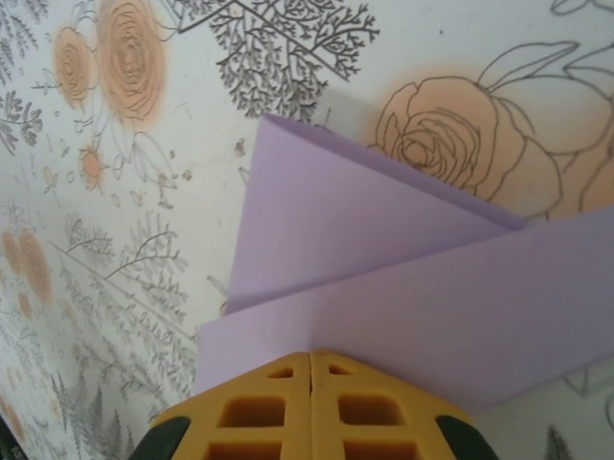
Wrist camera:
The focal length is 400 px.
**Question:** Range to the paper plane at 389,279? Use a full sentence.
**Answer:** The paper plane at 389,279 appears at a camera distance of 7.6 cm.

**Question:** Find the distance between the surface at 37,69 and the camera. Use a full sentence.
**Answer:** Relative to the camera, the surface at 37,69 sits at a depth of 17.2 cm.

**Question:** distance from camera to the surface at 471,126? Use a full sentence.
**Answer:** The distance between the lens and the surface at 471,126 is 6.8 cm.

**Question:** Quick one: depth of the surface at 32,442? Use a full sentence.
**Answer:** The surface at 32,442 appears at a camera distance of 37.3 cm.

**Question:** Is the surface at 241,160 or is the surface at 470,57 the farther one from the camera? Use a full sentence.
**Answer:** Of the two, the surface at 241,160 and the surface at 470,57, the farther is the surface at 241,160.

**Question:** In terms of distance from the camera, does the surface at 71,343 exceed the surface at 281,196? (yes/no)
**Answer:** yes

